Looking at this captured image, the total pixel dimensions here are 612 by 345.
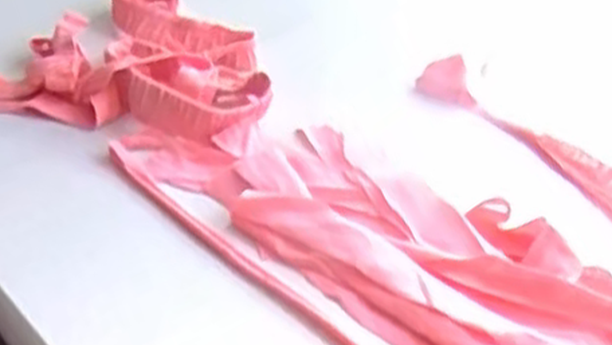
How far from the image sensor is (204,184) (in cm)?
48.9

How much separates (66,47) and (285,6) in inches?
16.01

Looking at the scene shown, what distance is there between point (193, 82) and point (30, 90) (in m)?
0.104

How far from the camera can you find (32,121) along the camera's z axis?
0.528 meters

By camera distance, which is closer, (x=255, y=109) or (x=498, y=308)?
(x=498, y=308)

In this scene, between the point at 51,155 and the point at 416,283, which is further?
the point at 51,155

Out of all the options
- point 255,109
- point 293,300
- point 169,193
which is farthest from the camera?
point 255,109

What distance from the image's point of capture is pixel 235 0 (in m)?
0.899

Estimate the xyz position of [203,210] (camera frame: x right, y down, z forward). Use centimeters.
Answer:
(-5.5, 2.0, 47.1)

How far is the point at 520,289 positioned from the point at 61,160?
27.2cm

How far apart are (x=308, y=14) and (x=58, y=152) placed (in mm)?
494

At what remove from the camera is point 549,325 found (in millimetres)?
414

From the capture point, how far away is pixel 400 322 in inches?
16.24

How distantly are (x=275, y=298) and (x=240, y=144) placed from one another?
5.04 inches

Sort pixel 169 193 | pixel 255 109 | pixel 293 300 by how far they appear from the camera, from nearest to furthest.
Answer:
1. pixel 293 300
2. pixel 169 193
3. pixel 255 109

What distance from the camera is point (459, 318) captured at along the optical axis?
40.7 centimetres

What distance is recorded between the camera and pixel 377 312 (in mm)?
422

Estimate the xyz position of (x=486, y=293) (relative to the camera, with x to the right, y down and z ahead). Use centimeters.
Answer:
(8.7, 5.9, 42.6)

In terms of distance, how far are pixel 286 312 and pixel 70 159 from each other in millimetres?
176

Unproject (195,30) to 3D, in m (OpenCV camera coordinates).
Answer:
(-0.076, -0.098, 0.600)

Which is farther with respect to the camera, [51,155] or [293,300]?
[51,155]

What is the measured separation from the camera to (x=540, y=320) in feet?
1.367

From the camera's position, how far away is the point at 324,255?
17.36 inches
